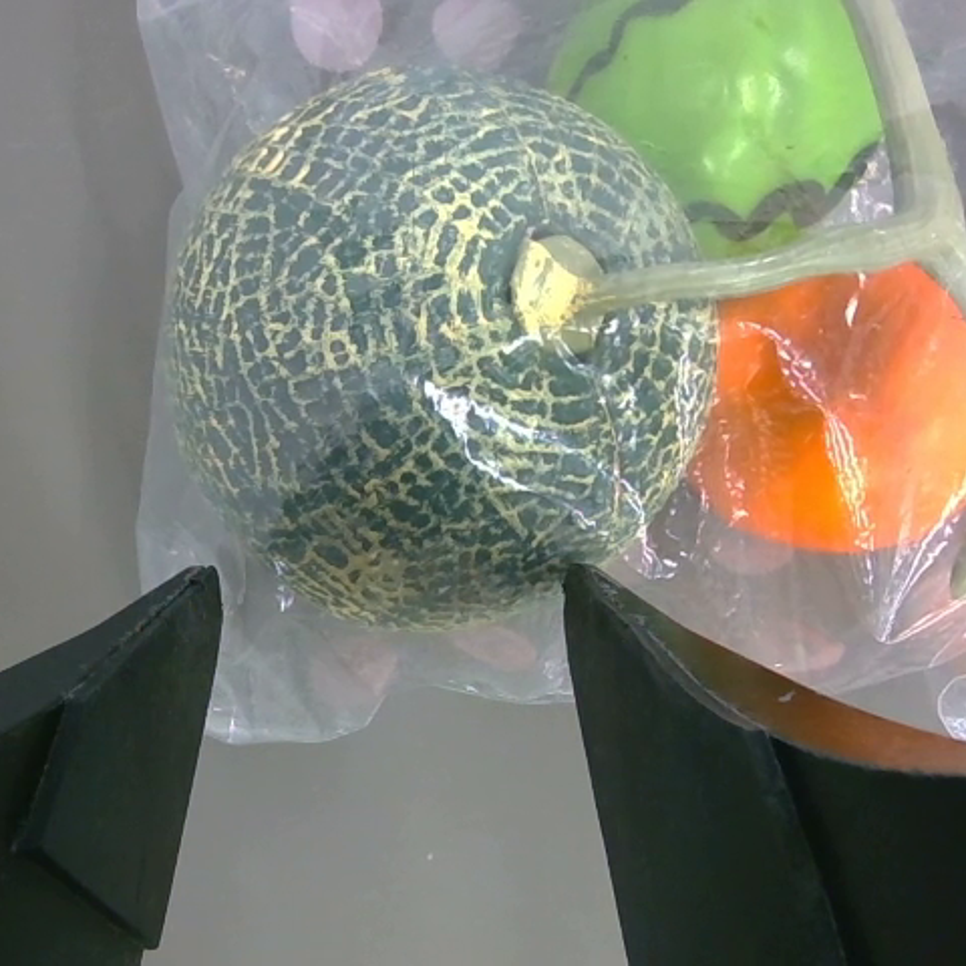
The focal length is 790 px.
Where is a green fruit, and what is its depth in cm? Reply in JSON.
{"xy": [717, 101], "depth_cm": 17.5}
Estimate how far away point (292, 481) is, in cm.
13.7
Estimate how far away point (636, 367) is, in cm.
13.7
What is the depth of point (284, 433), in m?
0.134
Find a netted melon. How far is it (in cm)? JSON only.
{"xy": [435, 343], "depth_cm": 12.7}
